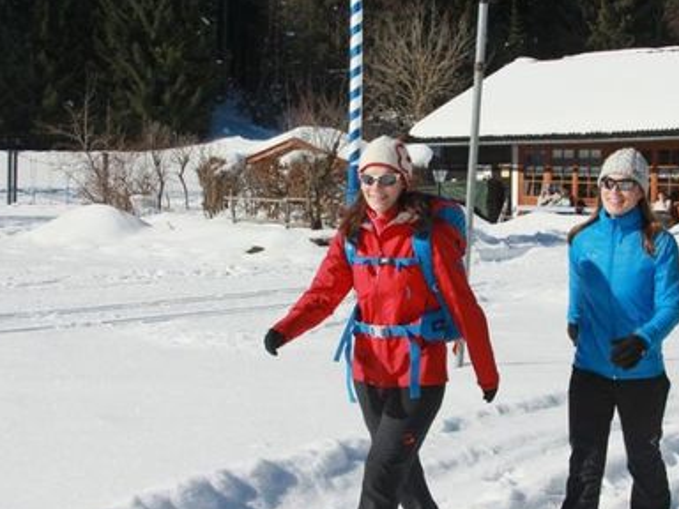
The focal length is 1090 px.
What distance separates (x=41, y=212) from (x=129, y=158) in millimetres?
2733

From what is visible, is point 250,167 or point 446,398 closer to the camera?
point 446,398

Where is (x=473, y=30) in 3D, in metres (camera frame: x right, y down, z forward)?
(5.77, -9.68, 46.56)

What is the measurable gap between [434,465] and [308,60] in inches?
1846

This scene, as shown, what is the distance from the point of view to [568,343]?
9.05 meters

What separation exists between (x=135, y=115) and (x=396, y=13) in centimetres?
1188

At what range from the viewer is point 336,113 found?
1137 inches

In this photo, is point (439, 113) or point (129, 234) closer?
point (129, 234)

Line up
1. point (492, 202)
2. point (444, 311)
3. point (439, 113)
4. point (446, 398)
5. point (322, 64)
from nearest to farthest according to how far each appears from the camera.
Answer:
point (444, 311) < point (446, 398) < point (492, 202) < point (439, 113) < point (322, 64)

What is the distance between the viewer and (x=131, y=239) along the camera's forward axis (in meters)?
18.5

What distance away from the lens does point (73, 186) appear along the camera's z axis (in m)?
35.8

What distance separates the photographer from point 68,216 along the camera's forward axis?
64.7ft

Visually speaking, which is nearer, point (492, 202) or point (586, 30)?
point (492, 202)

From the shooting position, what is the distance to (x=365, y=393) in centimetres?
377

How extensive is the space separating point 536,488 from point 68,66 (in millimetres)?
46245

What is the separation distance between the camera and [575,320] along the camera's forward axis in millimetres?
4075

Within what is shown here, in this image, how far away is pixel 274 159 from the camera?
2267 cm

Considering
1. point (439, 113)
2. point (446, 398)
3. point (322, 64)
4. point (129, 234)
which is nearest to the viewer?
point (446, 398)

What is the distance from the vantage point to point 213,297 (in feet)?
39.8

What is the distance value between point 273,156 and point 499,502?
21790 millimetres

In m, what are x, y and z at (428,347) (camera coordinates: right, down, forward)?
(0.30, 0.31, 3.67)

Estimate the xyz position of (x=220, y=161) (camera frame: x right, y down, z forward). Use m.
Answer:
(-2.50, -1.96, 23.11)

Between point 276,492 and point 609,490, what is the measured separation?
5.05 ft
